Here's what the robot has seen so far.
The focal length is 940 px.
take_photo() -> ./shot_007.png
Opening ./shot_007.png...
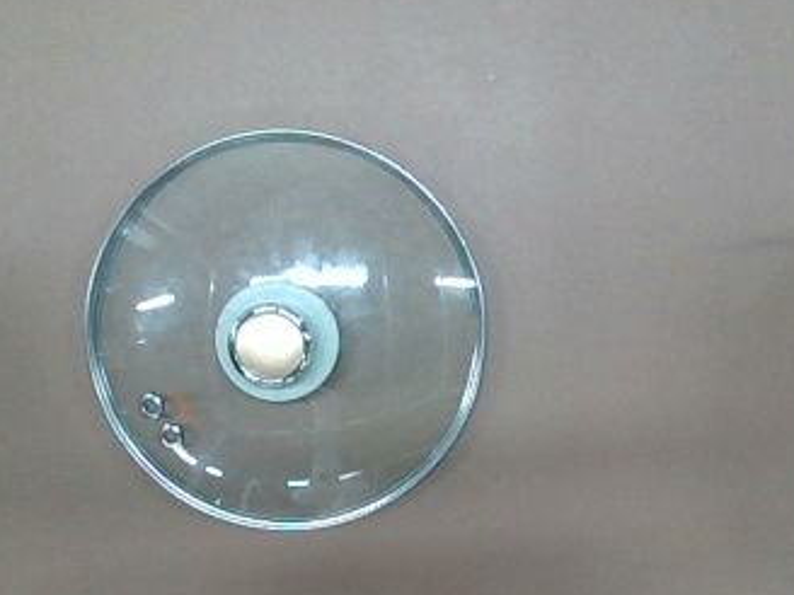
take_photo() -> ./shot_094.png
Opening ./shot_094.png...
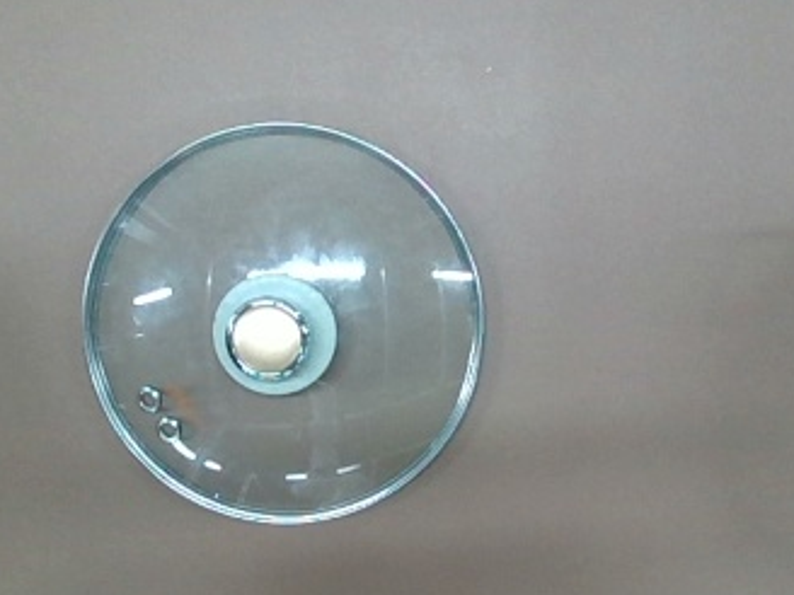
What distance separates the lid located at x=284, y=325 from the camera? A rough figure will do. 51 cm.
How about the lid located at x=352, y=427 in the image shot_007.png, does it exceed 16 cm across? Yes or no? Yes.
